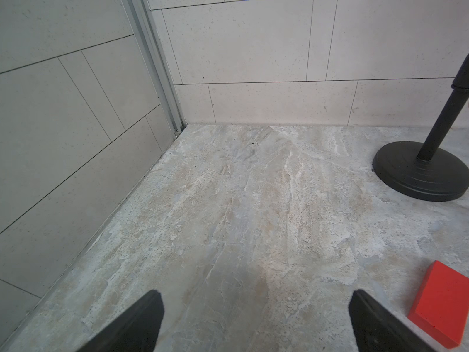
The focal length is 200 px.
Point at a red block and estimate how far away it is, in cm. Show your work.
Location: (443, 298)
Edge pixels: (431, 335), (458, 272)
Span in the image = √((458 − 431)² + (335 − 272)²) = 69 px
Real span ≈ 5.8 cm
Depth = focal length × real span ÷ span in the image = 200 × 5.8 ÷ 69 = 16.8 cm
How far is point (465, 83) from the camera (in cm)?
20.6
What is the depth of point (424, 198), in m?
0.241
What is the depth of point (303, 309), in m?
0.175
